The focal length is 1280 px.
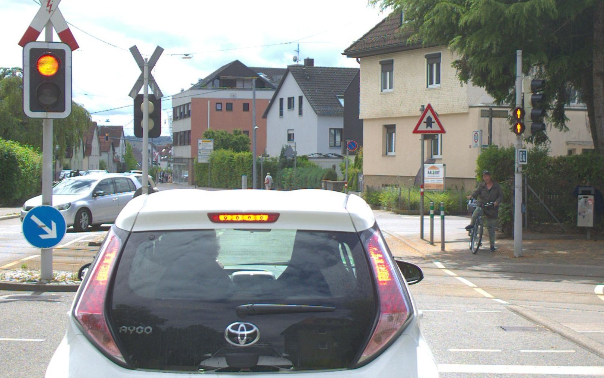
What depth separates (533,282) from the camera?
68.4 ft

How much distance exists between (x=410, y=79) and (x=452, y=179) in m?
6.87

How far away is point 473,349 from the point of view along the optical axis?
1213cm

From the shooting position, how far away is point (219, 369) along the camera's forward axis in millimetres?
5019

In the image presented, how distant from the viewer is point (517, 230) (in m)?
28.8

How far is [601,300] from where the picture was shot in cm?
1832

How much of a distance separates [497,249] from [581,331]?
1320 cm

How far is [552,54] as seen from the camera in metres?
25.9

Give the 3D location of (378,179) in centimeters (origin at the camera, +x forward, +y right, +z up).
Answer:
(5825, 351, 43)

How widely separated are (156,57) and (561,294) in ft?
45.0

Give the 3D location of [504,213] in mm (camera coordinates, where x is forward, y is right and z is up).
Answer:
(26195, 4163, -490)

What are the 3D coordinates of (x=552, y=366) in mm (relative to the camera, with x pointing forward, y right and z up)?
(10946, 2144, -1512)

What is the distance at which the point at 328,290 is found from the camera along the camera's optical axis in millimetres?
5065

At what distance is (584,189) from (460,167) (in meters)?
23.8

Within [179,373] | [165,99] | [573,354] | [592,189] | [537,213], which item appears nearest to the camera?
[179,373]

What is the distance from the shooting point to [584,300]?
1830cm

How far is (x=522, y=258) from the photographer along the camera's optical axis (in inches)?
983

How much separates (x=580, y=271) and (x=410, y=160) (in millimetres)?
32743

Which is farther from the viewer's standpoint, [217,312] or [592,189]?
[592,189]

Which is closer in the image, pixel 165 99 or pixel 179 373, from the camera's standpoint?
pixel 179 373

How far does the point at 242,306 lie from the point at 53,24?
1275cm

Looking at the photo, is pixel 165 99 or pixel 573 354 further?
pixel 165 99

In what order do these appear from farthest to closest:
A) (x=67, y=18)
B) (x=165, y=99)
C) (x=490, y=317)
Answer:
1. (x=165, y=99)
2. (x=67, y=18)
3. (x=490, y=317)
